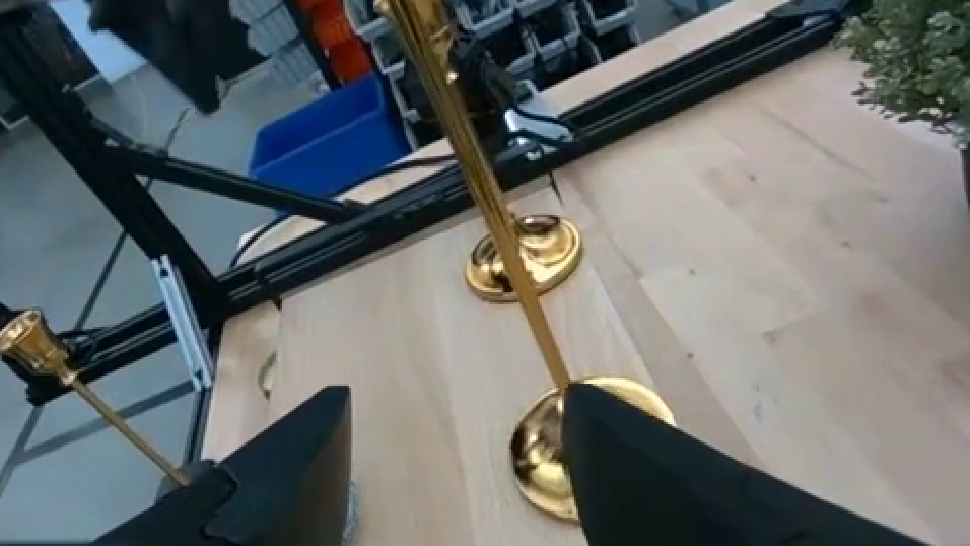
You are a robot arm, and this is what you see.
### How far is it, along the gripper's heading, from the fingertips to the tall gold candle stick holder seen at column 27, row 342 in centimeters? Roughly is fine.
25 centimetres

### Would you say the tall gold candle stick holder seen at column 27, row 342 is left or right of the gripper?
Left

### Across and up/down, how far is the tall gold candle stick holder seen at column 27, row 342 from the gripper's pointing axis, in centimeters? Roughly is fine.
22 centimetres left, 10 centimetres down

